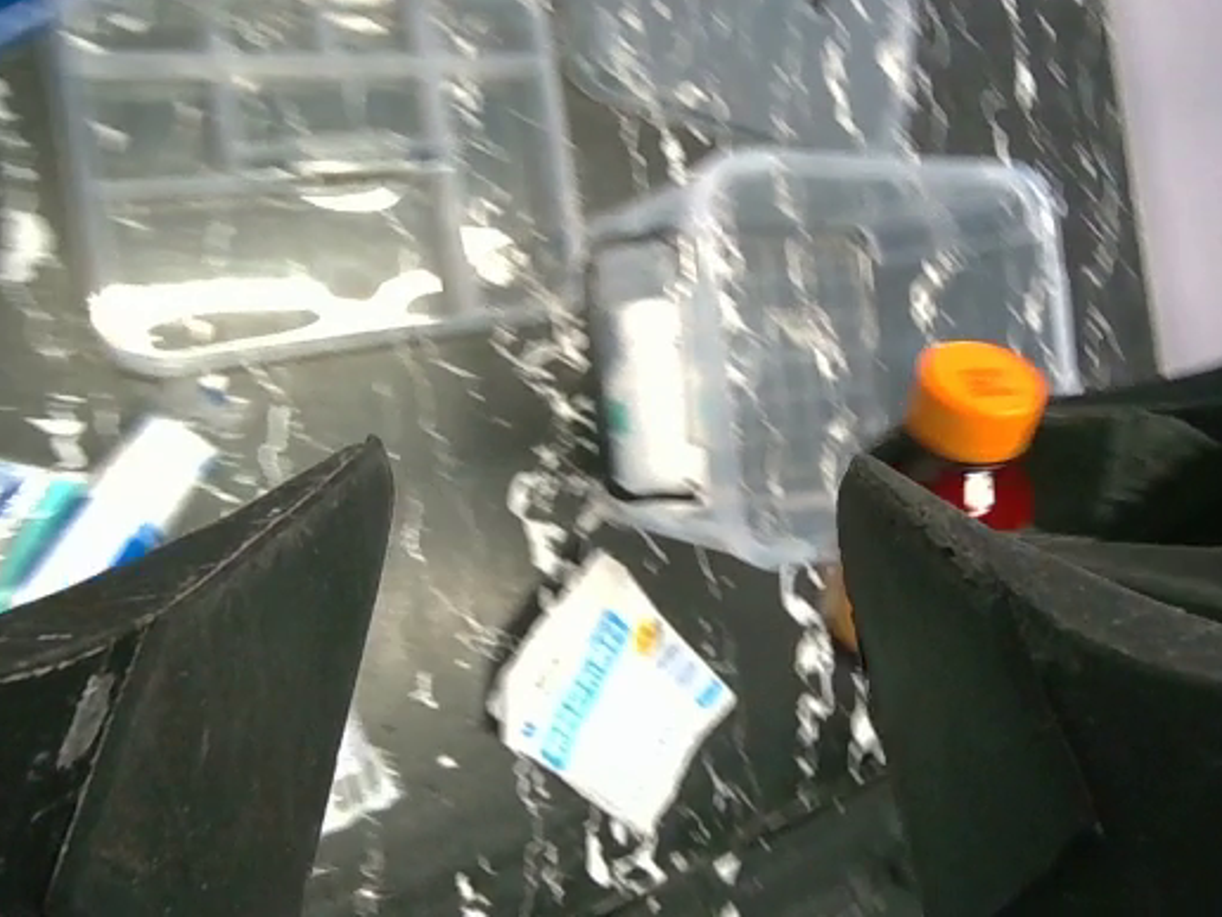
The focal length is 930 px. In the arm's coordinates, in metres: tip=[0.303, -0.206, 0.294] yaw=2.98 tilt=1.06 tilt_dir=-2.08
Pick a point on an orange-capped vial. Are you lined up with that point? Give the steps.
Orange-capped vial: at (976, 401)
Spot straight below the gripper: (268, 451)
Error right in the image ≈ 0.106 m
Error up in the image ≈ 0.014 m
Image right, in the arm's axes = (cos(yaw), sin(yaw)) = (cos(2.98), sin(2.98)) = (-0.987, 0.161)
Image up, in the arm's axes = (-sin(yaw), cos(yaw)) = (-0.161, -0.987)
Move = error right × image right + error up × image up = 0.106 × (-0.987, 0.161) + 0.014 × (-0.161, -0.987) = (-0.107, 0.003) m
New position = tip + move = (0.303, -0.206) + (-0.107, 0.003) = (0.196, -0.203) m
Length of the move = √((-0.107)² + 0.003²) = 0.107 m
Lined up (within 0.02 m)? 0.107 ≥ 0.02, so no
